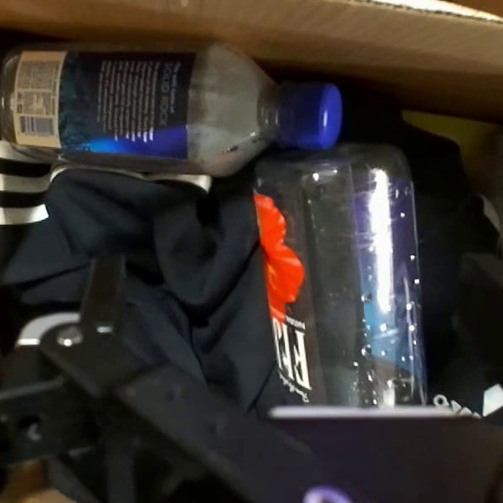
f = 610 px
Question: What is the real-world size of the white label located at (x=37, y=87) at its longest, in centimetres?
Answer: around 4.8 cm

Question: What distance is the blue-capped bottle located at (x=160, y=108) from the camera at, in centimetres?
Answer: 28.5 cm, roughly.

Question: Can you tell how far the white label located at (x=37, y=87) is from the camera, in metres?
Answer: Close to 0.316 m.

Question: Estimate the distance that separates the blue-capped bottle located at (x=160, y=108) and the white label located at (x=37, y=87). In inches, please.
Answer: Approximately 2.9 in.

